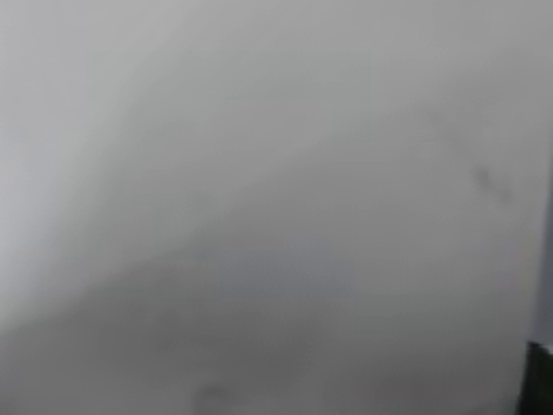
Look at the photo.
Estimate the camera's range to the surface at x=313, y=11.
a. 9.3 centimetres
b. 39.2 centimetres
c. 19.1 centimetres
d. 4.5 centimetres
a.
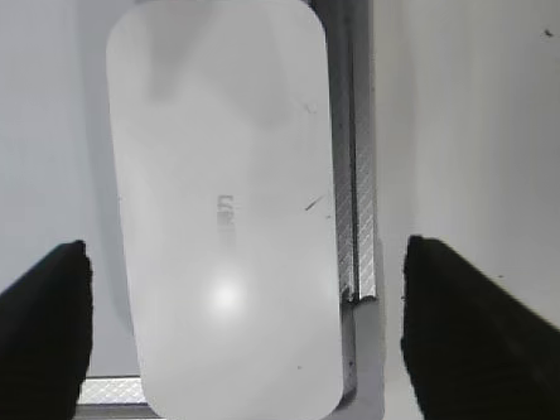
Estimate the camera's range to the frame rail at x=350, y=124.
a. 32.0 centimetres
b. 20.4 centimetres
b.
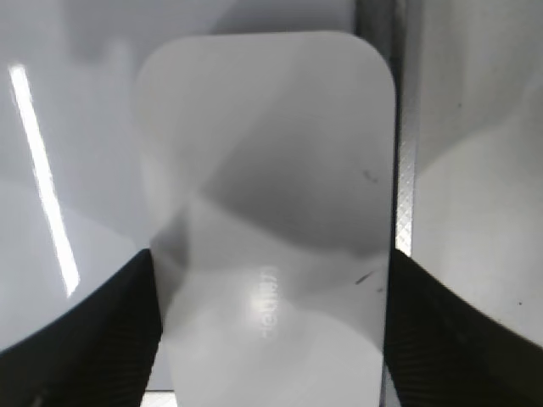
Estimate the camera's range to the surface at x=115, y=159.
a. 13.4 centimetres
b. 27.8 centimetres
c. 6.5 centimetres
a.
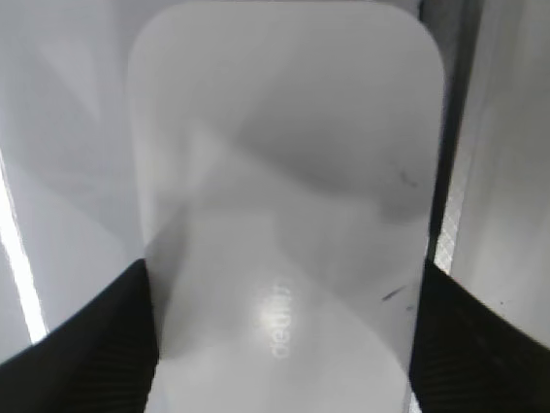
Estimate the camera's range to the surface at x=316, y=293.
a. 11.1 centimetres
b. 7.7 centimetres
a.
